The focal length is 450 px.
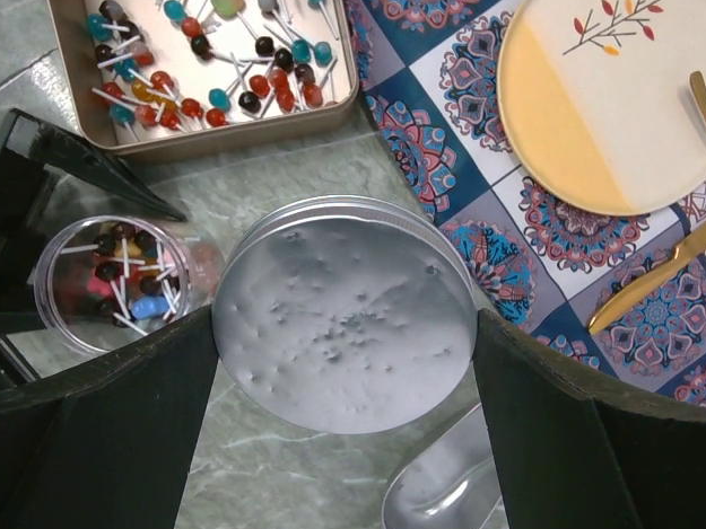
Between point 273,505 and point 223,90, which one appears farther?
point 273,505

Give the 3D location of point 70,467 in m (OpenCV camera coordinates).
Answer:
(-0.047, 0.034, 0.073)

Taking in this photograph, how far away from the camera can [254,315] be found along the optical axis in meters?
0.14

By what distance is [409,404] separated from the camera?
0.479ft

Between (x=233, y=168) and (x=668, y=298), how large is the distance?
1.238 feet

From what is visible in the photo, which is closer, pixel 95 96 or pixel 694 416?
pixel 694 416

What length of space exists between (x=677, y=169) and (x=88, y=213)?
1.539 ft

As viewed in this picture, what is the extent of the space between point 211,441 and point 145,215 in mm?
189

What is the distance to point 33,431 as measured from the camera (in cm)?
6.5

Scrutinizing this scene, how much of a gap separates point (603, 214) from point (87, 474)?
0.39 meters

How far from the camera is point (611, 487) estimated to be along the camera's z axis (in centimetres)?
6.5

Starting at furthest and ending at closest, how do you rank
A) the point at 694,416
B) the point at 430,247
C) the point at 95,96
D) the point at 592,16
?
the point at 592,16 > the point at 95,96 > the point at 430,247 > the point at 694,416

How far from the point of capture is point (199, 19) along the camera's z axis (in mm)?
332

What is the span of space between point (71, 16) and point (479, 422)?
0.44 m

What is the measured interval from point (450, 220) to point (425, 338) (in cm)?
23.2

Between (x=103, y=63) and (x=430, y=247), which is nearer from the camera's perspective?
(x=430, y=247)

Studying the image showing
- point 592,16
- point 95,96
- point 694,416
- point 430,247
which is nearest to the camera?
point 694,416

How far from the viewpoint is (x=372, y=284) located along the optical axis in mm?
128

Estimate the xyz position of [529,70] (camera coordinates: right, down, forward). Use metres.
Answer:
(0.138, -0.153, 0.344)

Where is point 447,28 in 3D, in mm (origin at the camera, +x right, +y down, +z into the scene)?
(75, -186, 346)

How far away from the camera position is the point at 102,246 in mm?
294

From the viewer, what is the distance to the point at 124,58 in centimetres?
33.0

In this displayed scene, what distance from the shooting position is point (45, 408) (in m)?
0.07
